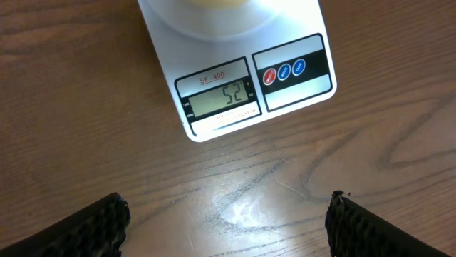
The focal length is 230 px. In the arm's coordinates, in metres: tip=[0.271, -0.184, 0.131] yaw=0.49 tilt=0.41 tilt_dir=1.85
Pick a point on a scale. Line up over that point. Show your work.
Scale: pixel (244, 54)
Spot straight below the gripper: (216, 154)
Offset right in the image ≈ 0.023 m
Offset up in the image ≈ 0.093 m
Image right, in the arm's axes = (cos(yaw), sin(yaw)) = (cos(0.49), sin(0.49)) = (0.882, 0.471)
Image up, in the arm's axes = (-sin(yaw), cos(yaw)) = (-0.471, 0.882)
Move = offset right * image right + offset up * image up = 0.023 * (0.882, 0.471) + 0.093 * (-0.471, 0.882) = (-0.024, 0.093) m
Goal = tip + move = (0.271, -0.184) + (-0.024, 0.093) = (0.247, -0.091) m
Length of the move = sqrt((-0.024)^2 + 0.093^2) = 0.096 m
Lined up to begin with (within 0.02 m)? 0.096 >= 0.02, so no
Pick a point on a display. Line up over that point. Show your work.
Display: pixel (229, 95)
Spot straight below the gripper: (216, 154)
Offset right in the image ≈ 0.010 m
Offset up in the image ≈ 0.057 m
Image right, in the arm's axes = (cos(yaw), sin(yaw)) = (cos(0.49), sin(0.49)) = (0.882, 0.471)
Image up, in the arm's axes = (-sin(yaw), cos(yaw)) = (-0.471, 0.882)
Move = offset right * image right + offset up * image up = 0.010 * (0.882, 0.471) + 0.057 * (-0.471, 0.882) = (-0.018, 0.055) m
Goal = tip + move = (0.271, -0.184) + (-0.018, 0.055) = (0.253, -0.129) m
Length of the move = sqrt((-0.018)^2 + 0.055^2) = 0.058 m
Lined up to begin with (within 0.02 m)? 0.058 >= 0.02, so no
